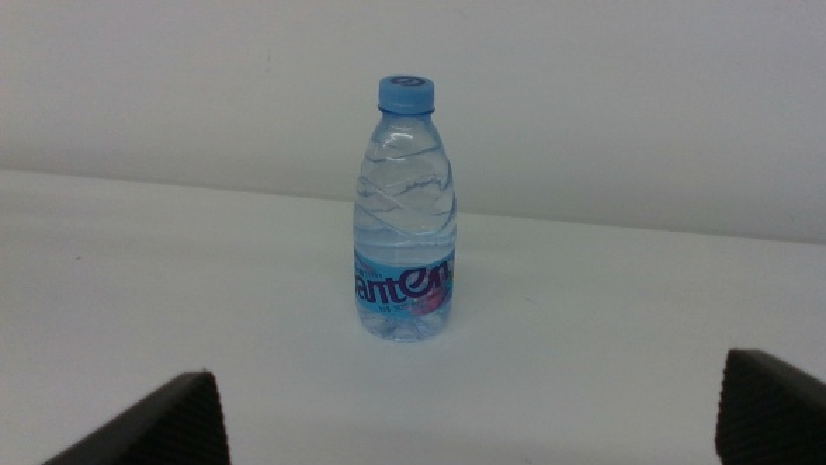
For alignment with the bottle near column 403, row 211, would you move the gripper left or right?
Left.

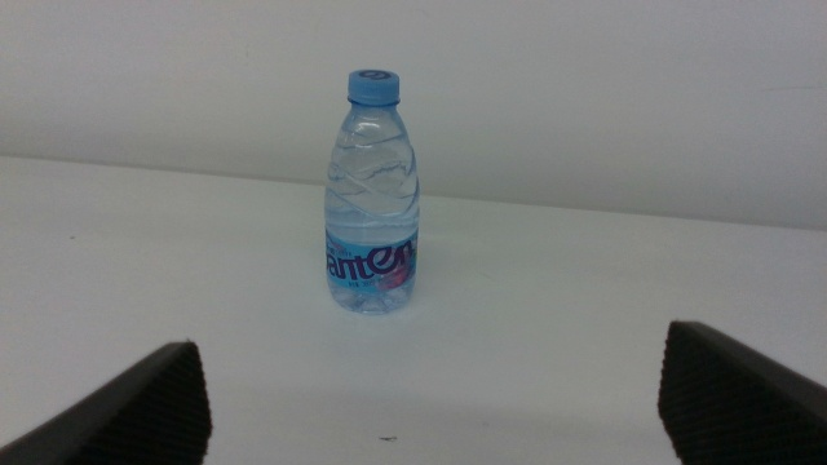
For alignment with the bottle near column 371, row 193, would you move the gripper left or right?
Left.

